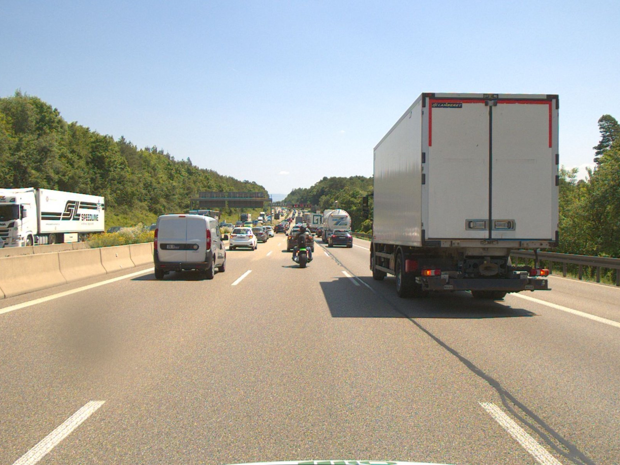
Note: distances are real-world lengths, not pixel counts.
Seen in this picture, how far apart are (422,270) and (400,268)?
1313mm

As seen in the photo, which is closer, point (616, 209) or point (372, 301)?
point (372, 301)

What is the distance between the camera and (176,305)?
12390mm

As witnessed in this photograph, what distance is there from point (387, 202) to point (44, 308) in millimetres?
8607

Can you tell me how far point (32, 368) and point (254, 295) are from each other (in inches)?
305

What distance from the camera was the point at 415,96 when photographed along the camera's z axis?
444 inches

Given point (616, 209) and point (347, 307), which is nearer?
point (347, 307)

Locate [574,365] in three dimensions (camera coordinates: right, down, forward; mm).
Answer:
(3015, 1447, 7132)

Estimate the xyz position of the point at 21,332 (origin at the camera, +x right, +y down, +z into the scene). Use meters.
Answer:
(-4.16, 1.37, 9.06)

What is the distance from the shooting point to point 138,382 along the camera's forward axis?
6222mm

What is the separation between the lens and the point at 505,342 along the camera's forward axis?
8.65 metres

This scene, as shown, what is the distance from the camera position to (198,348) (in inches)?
314

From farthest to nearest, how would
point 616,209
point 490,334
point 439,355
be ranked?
point 616,209, point 490,334, point 439,355

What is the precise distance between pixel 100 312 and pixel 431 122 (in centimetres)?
681

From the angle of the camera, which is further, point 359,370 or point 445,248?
point 445,248

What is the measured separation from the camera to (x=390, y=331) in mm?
9550

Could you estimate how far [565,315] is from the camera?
11426mm

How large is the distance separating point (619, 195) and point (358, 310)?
66.6 feet

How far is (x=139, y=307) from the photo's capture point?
39.8ft

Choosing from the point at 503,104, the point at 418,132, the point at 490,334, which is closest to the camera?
the point at 490,334

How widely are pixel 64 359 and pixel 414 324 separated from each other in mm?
5407

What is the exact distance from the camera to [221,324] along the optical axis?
9.99 metres

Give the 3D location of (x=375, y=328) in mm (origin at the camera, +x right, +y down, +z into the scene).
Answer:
(1024, 1430, 9775)
